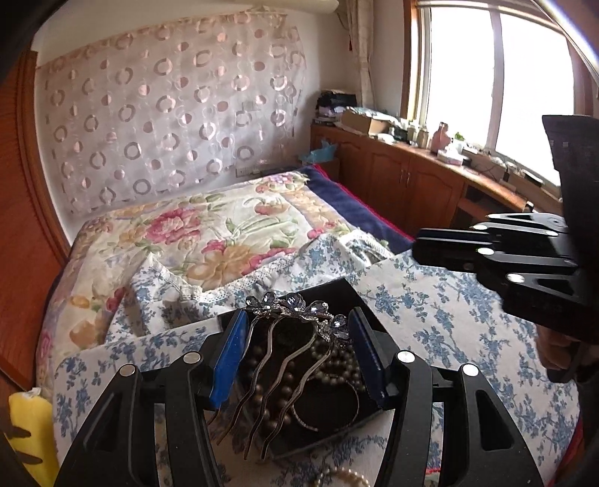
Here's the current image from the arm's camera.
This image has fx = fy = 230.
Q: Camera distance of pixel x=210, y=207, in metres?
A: 1.056
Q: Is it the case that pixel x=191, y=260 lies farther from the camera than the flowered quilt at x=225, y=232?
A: no
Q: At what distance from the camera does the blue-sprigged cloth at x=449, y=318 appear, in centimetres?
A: 24.8
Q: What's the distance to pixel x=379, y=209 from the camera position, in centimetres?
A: 161.2
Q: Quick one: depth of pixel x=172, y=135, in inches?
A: 56.7
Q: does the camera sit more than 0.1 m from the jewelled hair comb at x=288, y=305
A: yes
